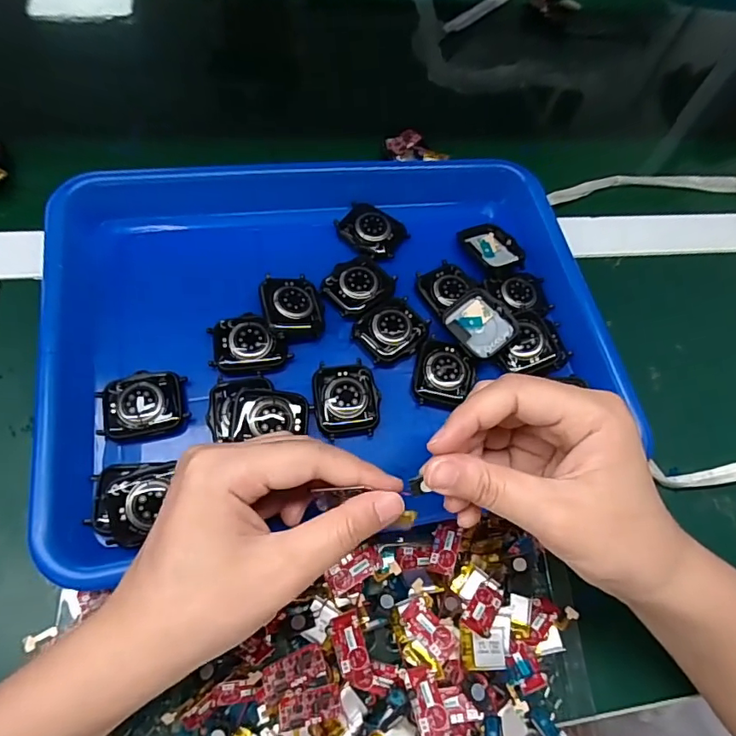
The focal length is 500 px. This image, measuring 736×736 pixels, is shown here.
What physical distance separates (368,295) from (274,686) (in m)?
0.218

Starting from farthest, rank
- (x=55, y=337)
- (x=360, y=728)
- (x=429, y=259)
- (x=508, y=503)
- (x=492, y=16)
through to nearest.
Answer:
(x=492, y=16)
(x=429, y=259)
(x=55, y=337)
(x=360, y=728)
(x=508, y=503)

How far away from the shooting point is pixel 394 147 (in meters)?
0.418

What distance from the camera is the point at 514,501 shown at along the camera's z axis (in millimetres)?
199

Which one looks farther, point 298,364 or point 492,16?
point 492,16

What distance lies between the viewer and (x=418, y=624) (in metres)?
0.244

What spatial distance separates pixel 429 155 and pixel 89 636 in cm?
38.7

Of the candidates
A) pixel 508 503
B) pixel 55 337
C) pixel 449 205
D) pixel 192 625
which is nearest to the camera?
pixel 192 625

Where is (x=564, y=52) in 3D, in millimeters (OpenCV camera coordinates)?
(310, -498, 798)

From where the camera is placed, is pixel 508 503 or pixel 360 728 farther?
pixel 360 728

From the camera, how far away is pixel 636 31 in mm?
743

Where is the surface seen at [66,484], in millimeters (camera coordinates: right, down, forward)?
(-150, 58, 252)

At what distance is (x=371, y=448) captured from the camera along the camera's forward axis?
29.7 centimetres

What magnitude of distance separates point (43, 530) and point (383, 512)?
160mm

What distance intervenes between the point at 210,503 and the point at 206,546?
0.60 inches

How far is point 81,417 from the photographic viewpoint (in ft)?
0.888

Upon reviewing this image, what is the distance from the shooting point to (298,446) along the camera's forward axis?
0.199 meters

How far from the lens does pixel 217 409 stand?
0.281 m

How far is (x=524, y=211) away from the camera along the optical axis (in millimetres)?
369

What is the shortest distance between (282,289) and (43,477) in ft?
0.523

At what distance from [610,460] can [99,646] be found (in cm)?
20.5

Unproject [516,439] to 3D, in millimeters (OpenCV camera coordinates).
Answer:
(71, 34, 240)
